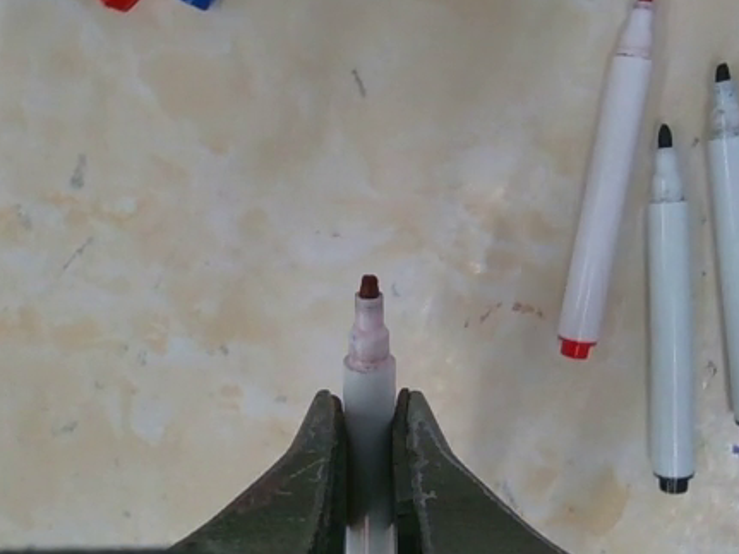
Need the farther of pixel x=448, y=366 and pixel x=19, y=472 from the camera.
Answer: In terms of distance to the camera, between pixel x=448, y=366 and pixel x=19, y=472 the larger belongs to pixel x=19, y=472.
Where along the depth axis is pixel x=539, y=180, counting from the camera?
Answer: The photo places pixel x=539, y=180 at a depth of 0.183 meters.
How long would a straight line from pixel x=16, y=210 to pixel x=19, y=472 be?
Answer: Straight-line distance, pixel x=16, y=210 to pixel x=19, y=472: 0.088 meters.
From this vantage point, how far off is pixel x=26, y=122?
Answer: The distance from the camera to pixel x=26, y=122 comes out to 0.227 meters.
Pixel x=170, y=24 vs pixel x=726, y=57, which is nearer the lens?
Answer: Pixel x=170, y=24 and pixel x=726, y=57 differ in depth, and the closer of them is pixel x=726, y=57.
